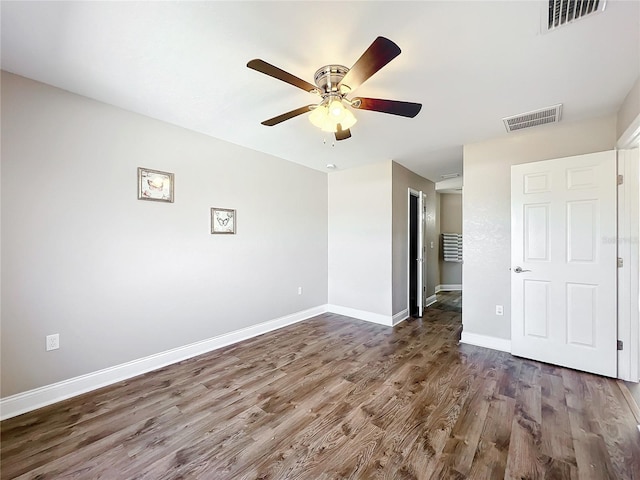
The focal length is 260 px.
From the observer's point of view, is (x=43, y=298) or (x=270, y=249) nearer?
(x=43, y=298)

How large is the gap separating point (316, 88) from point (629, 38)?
75.5 inches

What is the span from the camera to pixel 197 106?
7.88 ft

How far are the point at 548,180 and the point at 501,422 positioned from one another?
7.76ft

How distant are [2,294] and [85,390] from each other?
3.32 feet

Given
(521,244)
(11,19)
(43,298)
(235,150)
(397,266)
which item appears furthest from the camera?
(397,266)

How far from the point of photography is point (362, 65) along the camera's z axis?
143 cm

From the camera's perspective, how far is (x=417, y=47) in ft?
5.39

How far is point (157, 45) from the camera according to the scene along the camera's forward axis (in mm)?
1652

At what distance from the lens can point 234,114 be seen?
8.34 ft

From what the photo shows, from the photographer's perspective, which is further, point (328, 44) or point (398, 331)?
point (398, 331)

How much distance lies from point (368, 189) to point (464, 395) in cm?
300

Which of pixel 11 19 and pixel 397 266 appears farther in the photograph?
pixel 397 266

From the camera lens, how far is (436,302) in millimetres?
5398

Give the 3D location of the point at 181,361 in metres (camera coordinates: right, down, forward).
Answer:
(-1.52, 1.33, 2.82)

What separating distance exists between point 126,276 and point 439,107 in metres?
3.36

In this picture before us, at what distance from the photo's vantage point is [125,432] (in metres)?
1.78

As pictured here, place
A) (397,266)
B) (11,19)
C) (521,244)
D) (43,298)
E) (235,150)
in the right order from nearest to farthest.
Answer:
1. (11,19)
2. (43,298)
3. (521,244)
4. (235,150)
5. (397,266)

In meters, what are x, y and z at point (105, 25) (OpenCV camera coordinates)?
(-1.26, -1.26, 1.51)

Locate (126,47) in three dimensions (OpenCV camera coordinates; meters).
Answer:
(-1.26, -1.25, 1.67)

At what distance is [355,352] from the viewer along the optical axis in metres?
3.03

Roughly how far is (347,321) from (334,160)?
8.47ft

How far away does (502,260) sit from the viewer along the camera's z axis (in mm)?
3061
